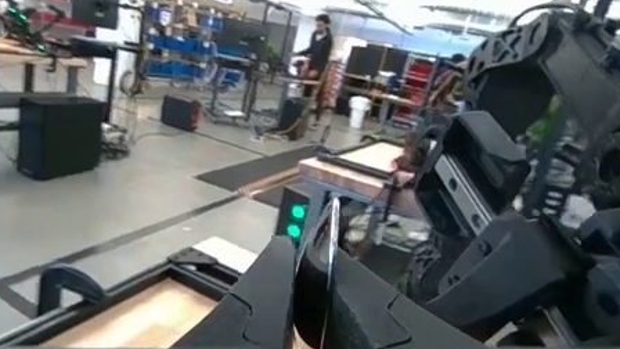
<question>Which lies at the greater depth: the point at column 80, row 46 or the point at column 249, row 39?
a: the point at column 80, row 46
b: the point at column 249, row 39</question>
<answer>b</answer>
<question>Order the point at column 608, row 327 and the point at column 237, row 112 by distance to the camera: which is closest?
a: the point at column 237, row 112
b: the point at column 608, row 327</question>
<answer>b</answer>
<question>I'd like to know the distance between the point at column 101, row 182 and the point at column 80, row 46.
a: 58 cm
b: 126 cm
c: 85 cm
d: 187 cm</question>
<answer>b</answer>
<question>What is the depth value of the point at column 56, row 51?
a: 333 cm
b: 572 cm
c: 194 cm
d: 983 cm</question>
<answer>a</answer>
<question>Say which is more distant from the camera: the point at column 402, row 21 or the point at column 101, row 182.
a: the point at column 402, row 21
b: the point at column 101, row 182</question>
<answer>a</answer>
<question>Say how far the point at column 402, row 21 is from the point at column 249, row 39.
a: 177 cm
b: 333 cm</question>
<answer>a</answer>
